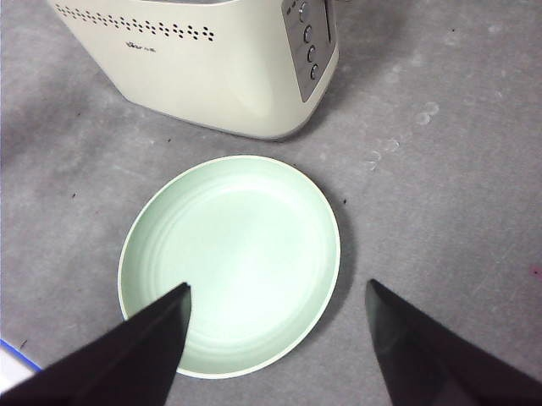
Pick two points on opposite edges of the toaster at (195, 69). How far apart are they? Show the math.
Actual size ~ 24.1 cm
Edges: (102, 69), (334, 69)
Apparent size = 334 - 102 = 232 px
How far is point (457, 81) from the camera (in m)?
0.392
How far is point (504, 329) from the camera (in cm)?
28.2
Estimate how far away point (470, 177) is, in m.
0.342
